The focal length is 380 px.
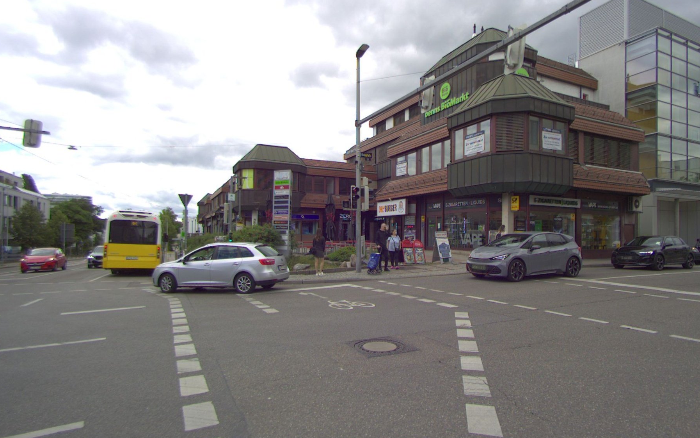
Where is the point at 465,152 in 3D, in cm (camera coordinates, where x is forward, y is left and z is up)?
(2001, -605, 332)

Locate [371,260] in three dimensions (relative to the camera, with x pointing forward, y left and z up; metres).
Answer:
(14.11, -0.78, -1.46)

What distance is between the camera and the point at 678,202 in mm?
33903

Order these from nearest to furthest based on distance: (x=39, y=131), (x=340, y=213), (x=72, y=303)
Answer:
1. (x=72, y=303)
2. (x=39, y=131)
3. (x=340, y=213)

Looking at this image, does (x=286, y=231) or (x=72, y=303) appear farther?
(x=286, y=231)

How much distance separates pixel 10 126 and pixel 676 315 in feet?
66.8

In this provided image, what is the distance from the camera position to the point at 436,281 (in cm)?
1132

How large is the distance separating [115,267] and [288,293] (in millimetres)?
16317

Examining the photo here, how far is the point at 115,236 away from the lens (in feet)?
63.6

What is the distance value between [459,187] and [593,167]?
7.94 m

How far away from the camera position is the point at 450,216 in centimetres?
2292

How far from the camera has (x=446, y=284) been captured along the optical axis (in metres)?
10.7

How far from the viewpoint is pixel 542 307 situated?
7.31 m

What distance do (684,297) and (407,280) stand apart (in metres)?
6.64

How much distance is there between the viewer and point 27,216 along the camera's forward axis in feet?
170

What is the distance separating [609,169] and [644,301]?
16848mm

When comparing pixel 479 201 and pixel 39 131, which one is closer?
pixel 39 131

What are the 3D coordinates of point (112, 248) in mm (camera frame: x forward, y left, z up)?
(19304, 11761, -1409)

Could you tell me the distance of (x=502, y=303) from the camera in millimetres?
7828

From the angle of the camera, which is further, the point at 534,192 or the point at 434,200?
the point at 434,200

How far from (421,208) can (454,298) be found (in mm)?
17198

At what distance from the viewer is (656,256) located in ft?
51.6

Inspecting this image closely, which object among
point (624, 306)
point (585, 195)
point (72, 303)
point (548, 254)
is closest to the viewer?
point (624, 306)
